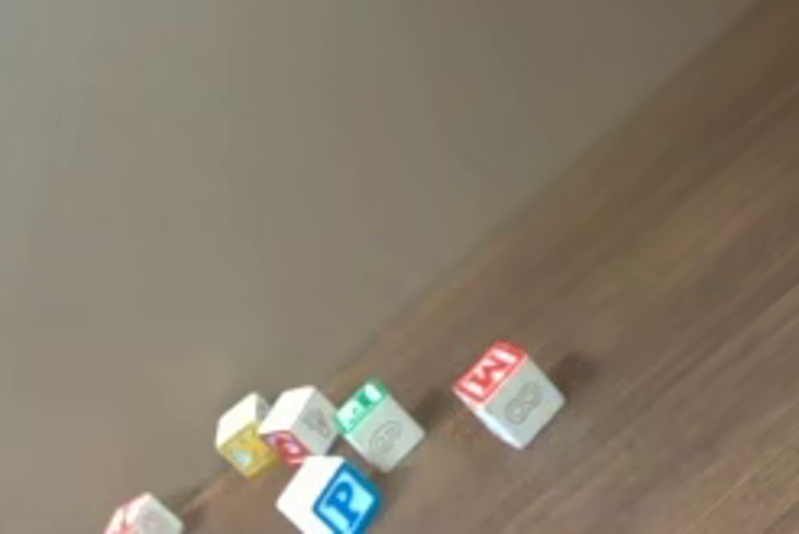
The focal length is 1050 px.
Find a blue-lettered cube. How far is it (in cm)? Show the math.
Position in the image: (331, 493)
Edge pixels: (294, 473), (367, 527)
Span in the image = √((367 − 294)² + (527 − 473)²) = 91 px
Actual span ≈ 4.3 cm
Distance = focal length × actual span / span in the image = 1050 × 4.3 / 91 = 49.6 cm
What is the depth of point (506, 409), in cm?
45.6
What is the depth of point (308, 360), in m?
0.647
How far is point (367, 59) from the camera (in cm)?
61.2
